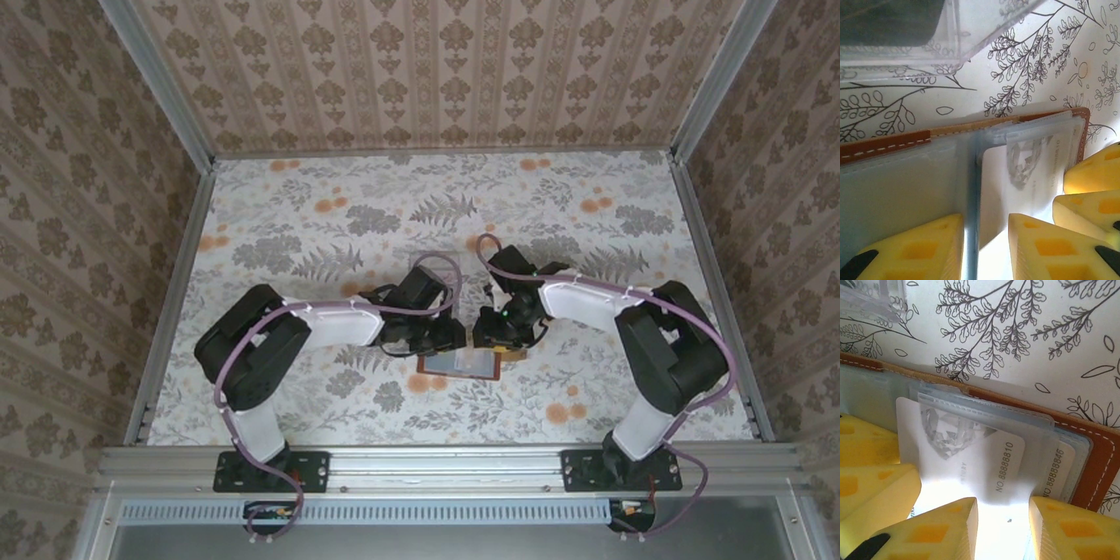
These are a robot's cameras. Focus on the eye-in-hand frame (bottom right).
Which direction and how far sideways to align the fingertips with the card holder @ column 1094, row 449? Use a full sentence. The horizontal offset in the image from the tool tip to the card holder @ column 1094, row 449 is 2.9 centimetres to the right.
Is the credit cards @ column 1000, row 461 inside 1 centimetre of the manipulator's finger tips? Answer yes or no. no
